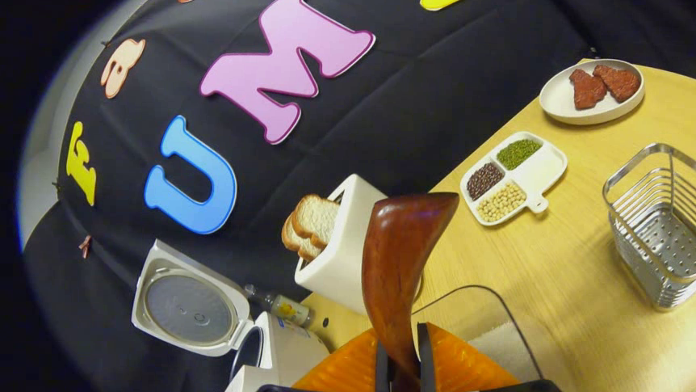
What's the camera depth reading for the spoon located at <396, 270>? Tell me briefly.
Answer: Roughly 8.6 cm.
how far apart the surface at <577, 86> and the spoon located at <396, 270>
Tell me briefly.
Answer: The distance is about 49.5 cm.
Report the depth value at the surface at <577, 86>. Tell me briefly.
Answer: It's 28.0 cm away.
